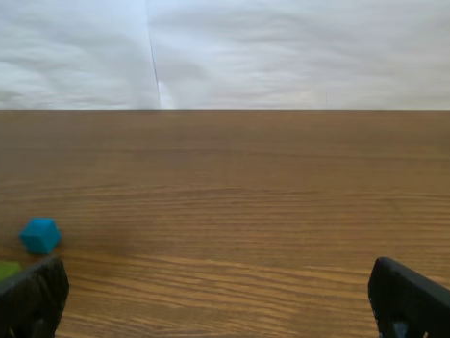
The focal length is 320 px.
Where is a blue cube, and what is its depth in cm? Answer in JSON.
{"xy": [39, 235], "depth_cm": 33.1}
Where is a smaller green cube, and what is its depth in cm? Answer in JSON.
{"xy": [1, 270], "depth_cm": 28.8}
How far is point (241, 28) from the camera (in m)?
0.545
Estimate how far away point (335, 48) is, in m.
0.542
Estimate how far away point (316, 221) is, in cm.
36.0
